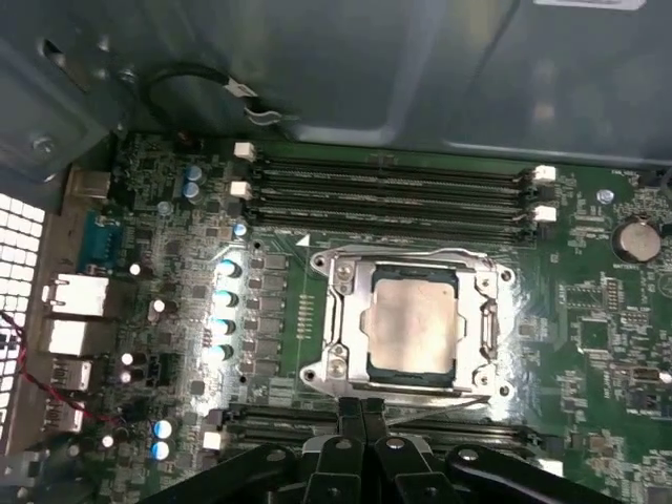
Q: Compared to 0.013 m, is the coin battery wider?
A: Yes.
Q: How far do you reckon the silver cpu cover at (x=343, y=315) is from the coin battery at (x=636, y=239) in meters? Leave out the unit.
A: 0.152
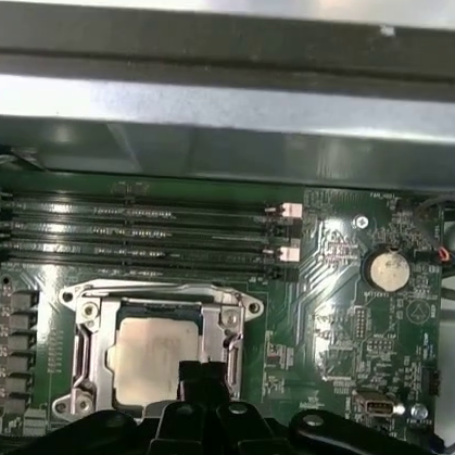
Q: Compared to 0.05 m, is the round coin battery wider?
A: No.
